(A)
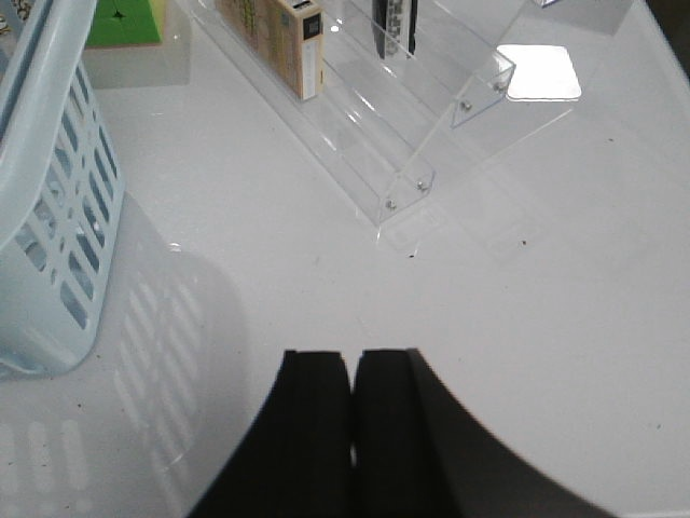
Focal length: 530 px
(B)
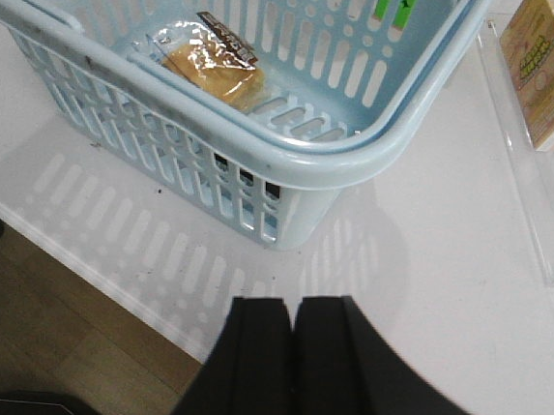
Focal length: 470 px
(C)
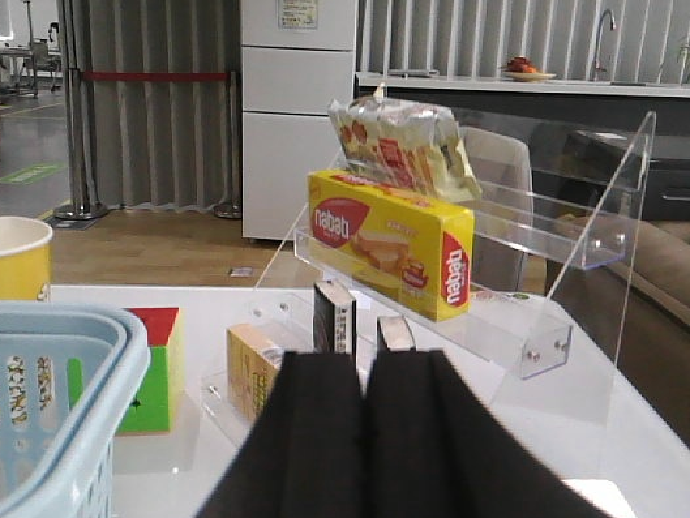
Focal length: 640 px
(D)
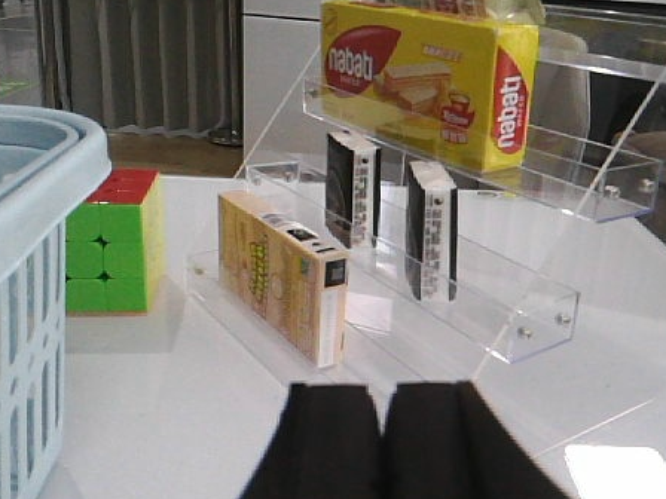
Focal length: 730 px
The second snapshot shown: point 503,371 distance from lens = 14.6 in
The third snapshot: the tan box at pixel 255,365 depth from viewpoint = 23.9 in
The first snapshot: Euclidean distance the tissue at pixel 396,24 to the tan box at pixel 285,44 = 4.2 in
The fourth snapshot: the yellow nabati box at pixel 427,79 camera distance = 19.4 in
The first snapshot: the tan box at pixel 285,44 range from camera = 17.2 in
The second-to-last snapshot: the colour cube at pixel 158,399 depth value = 24.2 in
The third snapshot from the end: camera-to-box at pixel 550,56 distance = 17.8 in
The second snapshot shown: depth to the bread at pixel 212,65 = 16.4 in
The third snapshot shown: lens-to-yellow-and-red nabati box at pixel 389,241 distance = 21.9 in
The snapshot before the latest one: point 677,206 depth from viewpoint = 72.1 in
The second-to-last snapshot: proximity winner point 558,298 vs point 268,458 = Point 268,458
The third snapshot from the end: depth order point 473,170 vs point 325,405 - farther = Point 473,170
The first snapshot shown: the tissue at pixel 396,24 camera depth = 14.6 in
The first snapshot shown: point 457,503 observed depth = 2.6 in
